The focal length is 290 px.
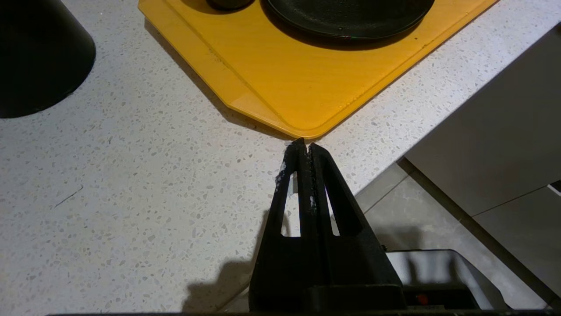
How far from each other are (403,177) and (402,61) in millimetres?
927

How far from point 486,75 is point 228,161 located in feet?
0.90

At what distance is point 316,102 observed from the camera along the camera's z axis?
275 millimetres

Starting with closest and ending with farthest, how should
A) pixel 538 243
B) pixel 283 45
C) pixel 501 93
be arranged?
pixel 283 45
pixel 501 93
pixel 538 243

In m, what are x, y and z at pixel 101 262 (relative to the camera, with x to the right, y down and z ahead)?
(-0.138, 0.078, 0.218)

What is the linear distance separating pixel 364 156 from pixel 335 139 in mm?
30

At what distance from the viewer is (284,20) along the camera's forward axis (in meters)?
0.30

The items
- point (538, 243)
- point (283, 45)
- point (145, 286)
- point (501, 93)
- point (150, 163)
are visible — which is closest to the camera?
point (145, 286)

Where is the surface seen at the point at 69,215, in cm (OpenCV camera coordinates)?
(-17.5, 4.5, 23.4)

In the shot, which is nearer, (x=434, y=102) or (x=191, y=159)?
(x=191, y=159)

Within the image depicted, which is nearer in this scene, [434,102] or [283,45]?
[434,102]

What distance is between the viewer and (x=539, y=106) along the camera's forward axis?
1.955 ft

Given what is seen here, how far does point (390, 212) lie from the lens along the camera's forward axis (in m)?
1.08

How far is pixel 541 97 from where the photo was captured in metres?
0.58

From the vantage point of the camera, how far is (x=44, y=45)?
25.4 cm

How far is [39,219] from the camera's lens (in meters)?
0.23

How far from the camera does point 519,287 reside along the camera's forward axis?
0.96 m

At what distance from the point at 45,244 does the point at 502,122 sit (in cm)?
86.5

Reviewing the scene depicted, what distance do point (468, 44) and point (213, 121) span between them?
285 millimetres

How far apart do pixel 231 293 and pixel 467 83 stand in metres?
0.29

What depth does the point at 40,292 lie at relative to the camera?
20.9 centimetres

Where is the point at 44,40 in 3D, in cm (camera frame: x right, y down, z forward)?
(-21.1, -10.7, 25.3)

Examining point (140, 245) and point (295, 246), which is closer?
point (295, 246)
